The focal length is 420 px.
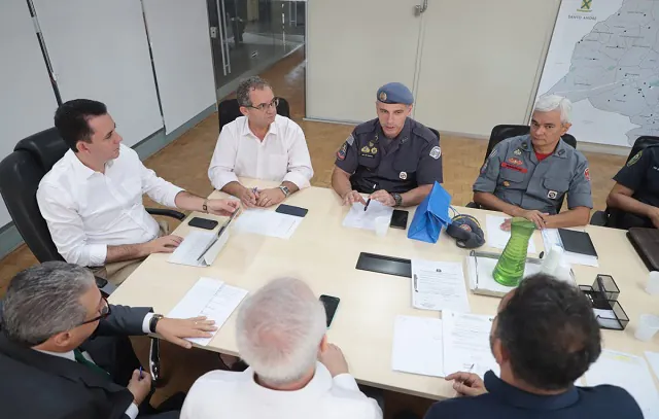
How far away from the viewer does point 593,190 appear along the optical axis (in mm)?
3980

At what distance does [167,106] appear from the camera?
15.1 feet

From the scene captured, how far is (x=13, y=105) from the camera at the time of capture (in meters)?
2.86

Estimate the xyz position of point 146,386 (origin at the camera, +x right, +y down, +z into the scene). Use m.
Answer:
(-0.65, 0.63, 1.50)

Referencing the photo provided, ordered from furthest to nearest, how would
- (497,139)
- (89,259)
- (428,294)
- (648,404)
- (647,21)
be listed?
(647,21), (497,139), (89,259), (428,294), (648,404)

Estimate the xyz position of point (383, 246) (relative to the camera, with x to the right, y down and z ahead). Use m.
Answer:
(0.24, 0.16, 1.85)

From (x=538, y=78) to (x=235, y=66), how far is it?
4123mm

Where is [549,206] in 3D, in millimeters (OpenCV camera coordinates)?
(1208, -17, 2299)

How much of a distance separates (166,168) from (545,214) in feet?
11.6

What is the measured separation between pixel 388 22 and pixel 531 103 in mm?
1827

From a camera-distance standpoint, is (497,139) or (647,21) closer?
(497,139)

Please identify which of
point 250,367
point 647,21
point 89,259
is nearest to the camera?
point 250,367

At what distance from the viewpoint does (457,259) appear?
1773mm

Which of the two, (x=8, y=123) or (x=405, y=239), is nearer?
(x=405, y=239)

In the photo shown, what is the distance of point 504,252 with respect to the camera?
1.61 m

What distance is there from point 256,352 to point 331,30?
4.60m

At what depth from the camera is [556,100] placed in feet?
6.65

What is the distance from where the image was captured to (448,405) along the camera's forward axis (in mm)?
1033

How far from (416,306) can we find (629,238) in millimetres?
1160

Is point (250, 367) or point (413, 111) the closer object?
point (250, 367)

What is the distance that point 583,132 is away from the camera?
464 centimetres

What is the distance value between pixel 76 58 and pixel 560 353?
12.5ft

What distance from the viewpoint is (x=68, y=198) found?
181 centimetres
